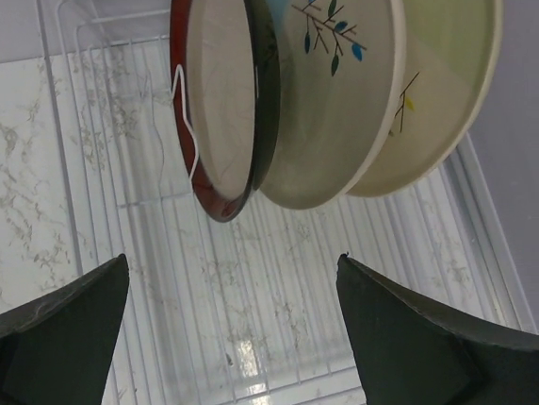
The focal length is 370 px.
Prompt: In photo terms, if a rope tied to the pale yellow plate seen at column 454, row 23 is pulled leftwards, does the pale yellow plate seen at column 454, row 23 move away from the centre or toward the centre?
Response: Toward the centre

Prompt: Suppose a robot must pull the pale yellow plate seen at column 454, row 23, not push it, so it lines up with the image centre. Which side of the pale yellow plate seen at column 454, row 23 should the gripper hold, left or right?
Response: Left

